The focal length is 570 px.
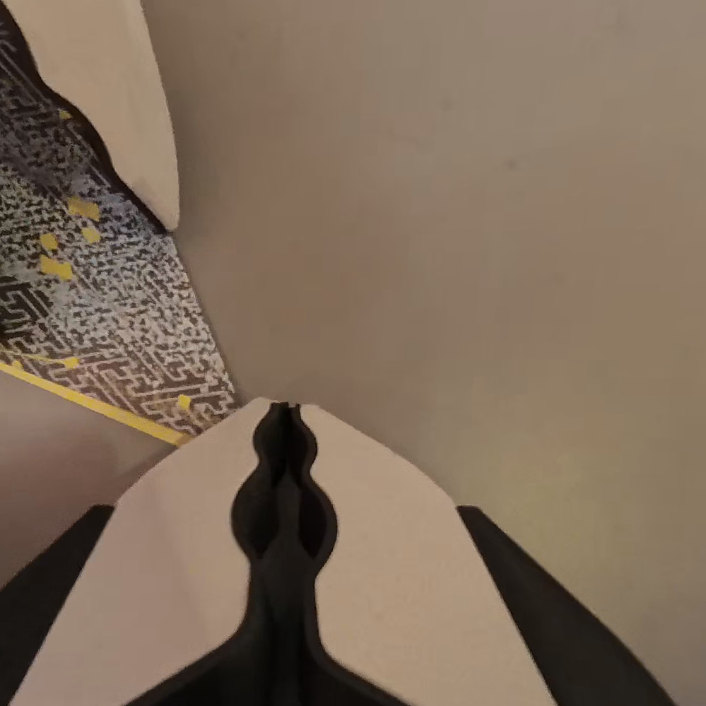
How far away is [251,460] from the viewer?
0.10 m

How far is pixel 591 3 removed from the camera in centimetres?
18.5

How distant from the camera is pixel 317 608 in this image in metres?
0.07

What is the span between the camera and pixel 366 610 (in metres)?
0.07

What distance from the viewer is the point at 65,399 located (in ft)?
0.46

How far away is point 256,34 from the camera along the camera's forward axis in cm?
17.2

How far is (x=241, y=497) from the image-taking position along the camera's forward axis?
0.09 m
